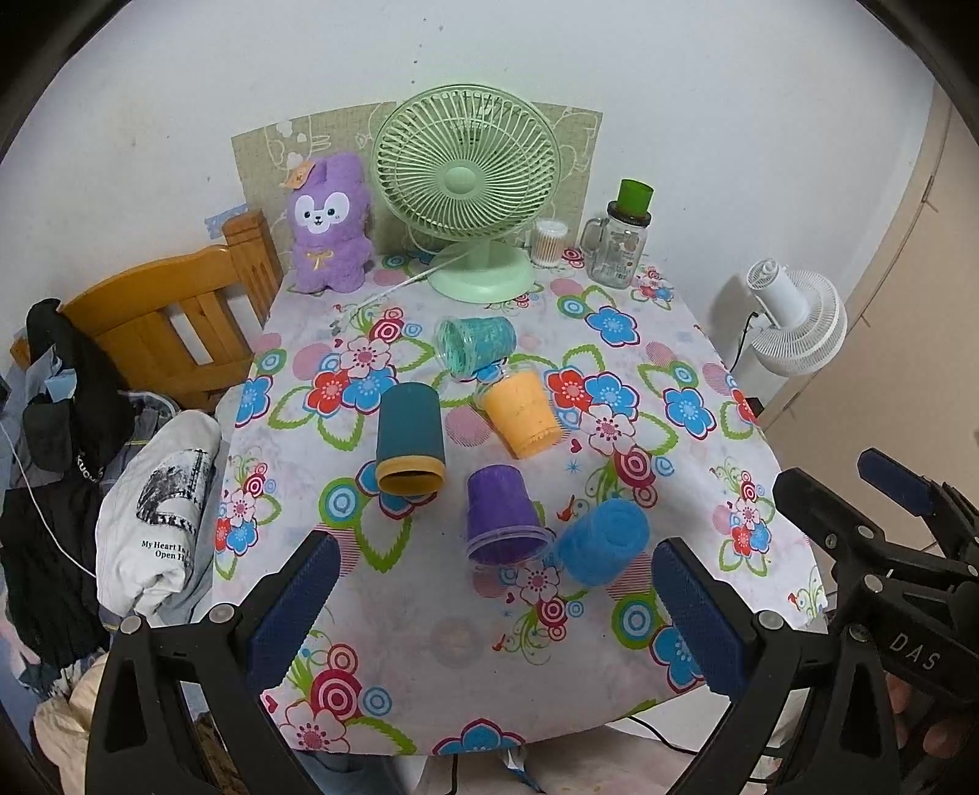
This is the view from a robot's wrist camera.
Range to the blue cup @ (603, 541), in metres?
0.276m, roughly.
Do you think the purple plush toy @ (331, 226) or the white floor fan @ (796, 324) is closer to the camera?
The purple plush toy is the nearer one.
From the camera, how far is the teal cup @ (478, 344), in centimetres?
That's 41.8cm.
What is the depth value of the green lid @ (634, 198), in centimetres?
46.4cm.
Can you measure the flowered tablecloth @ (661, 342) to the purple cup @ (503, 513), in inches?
It comes to 15.5in.
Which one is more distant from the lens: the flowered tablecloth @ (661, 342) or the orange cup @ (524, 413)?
The more distant is the flowered tablecloth.
